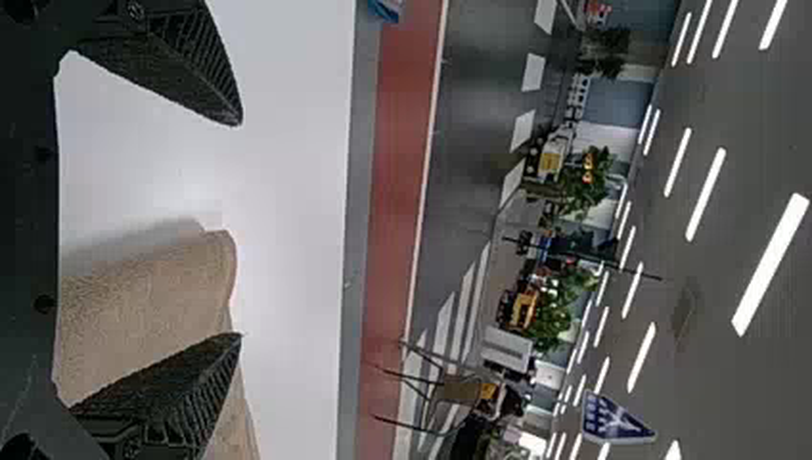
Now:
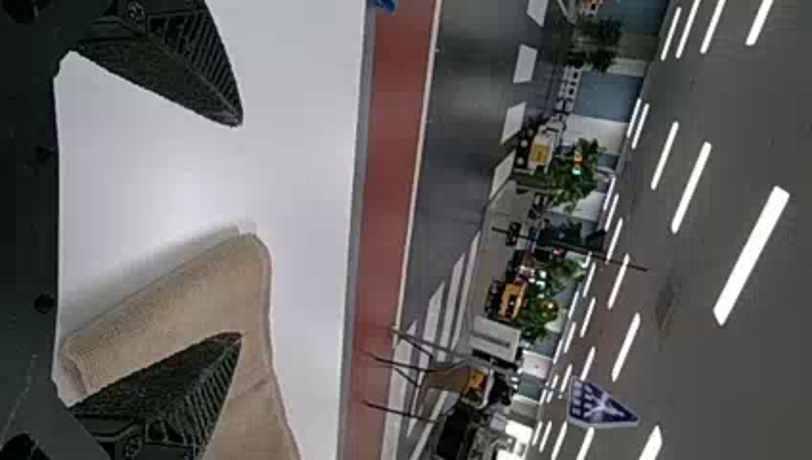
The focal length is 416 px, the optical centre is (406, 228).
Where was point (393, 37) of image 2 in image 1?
[398, 47]
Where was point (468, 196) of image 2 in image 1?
[476, 204]
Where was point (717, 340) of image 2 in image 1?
[736, 351]
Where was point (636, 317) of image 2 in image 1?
[651, 327]
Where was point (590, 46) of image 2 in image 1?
[599, 54]
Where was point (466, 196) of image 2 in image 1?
[474, 204]
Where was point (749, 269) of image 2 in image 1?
[769, 278]
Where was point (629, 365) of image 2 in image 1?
[644, 376]
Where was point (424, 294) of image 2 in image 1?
[433, 304]
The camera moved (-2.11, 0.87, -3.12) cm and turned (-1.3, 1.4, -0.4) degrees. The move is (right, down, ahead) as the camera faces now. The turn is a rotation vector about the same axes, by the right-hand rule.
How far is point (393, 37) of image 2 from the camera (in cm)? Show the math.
Same point in image 1: (398, 47)
Lens distortion: small
Without the rotation = (398, 47) rotated by (1.3, -1.4, 0.4) degrees = (389, 35)
Parallax in x = 389 - 393 = -4 px, too small to triangulate
Estimated depth ≈ 238.5 cm
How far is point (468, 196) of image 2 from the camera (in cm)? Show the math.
Same point in image 1: (476, 204)
Lens distortion: small
Without the rotation = (476, 204) rotated by (1.3, -1.4, 0.4) degrees = (466, 195)
Parallax in x = 466 - 468 = -2 px, too small to triangulate
Estimated depth ≈ 553.5 cm
